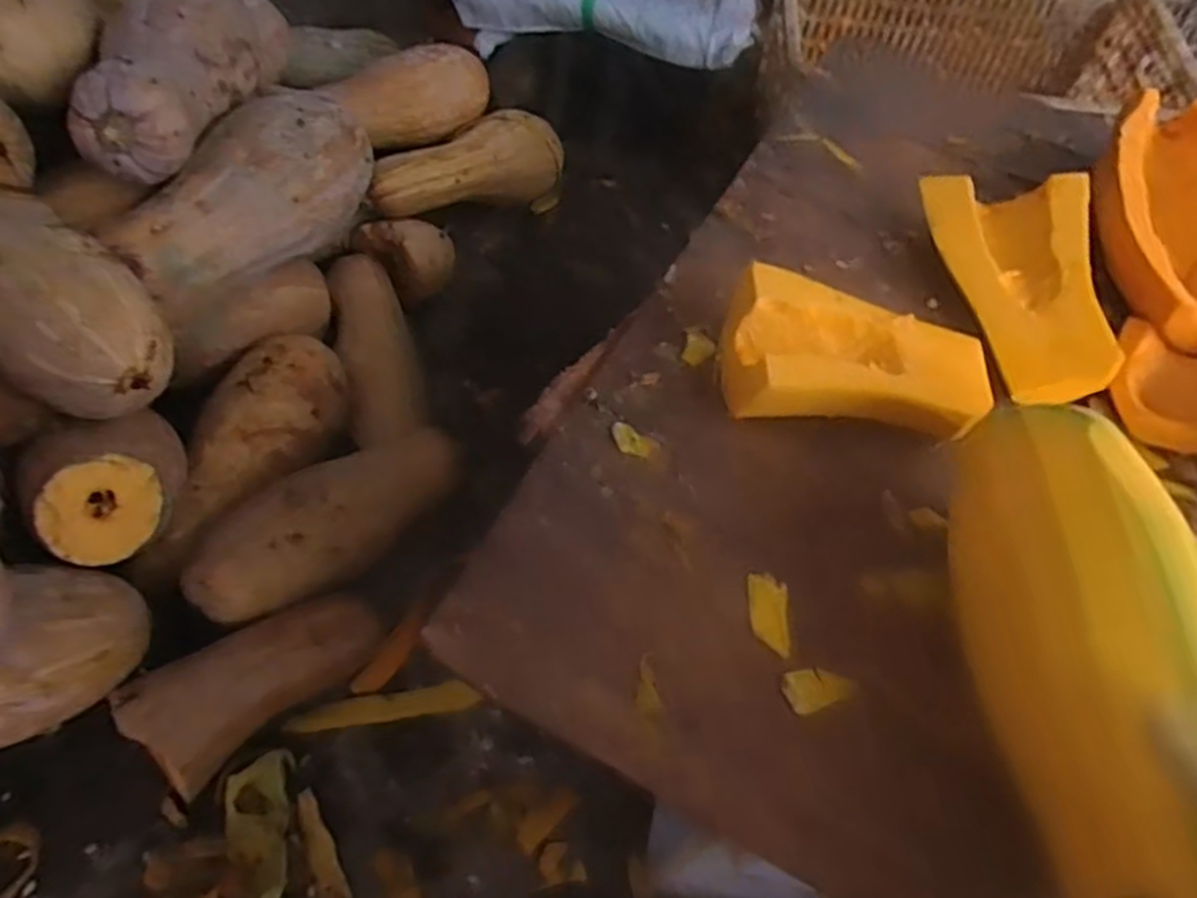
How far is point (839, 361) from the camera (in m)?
0.508
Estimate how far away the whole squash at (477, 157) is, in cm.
108.7
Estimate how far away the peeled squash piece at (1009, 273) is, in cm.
59.9
